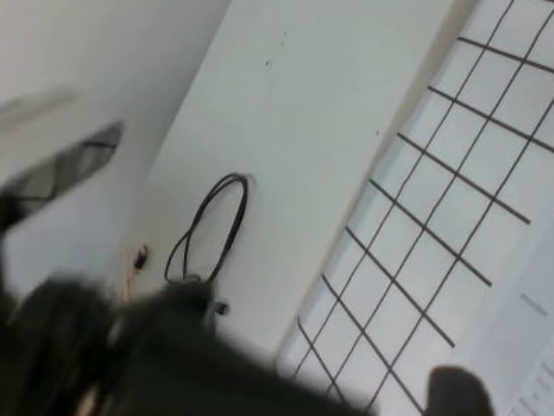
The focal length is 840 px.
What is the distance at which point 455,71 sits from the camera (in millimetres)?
572

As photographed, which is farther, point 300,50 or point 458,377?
point 300,50

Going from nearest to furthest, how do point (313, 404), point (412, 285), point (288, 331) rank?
point (313, 404) < point (412, 285) < point (288, 331)

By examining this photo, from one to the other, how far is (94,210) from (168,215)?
0.747ft

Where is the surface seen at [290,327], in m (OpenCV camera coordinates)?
(0.011, 0.092, 0.649)

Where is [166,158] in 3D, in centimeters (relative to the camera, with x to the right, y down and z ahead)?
(-14.9, -6.7, 115.1)

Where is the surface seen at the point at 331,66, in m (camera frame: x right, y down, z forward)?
(0.050, -0.130, 0.770)

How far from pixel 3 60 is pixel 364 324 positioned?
2.395 ft

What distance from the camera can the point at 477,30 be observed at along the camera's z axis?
0.567 metres

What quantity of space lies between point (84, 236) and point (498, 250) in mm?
880

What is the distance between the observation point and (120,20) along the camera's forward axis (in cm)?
113.4

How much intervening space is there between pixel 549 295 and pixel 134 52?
85.9 centimetres

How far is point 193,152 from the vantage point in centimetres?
105.7

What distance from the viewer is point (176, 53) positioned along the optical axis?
1181 millimetres

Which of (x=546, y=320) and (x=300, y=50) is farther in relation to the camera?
(x=300, y=50)

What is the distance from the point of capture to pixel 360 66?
71.6 centimetres

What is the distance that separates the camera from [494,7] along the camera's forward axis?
56.0cm

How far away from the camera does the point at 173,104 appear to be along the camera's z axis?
120.8 centimetres

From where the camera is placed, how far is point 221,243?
0.845 m

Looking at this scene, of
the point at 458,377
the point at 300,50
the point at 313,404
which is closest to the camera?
the point at 458,377

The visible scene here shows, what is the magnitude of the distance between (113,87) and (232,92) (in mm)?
236

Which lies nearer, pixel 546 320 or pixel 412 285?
pixel 546 320

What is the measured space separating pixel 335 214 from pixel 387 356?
162mm
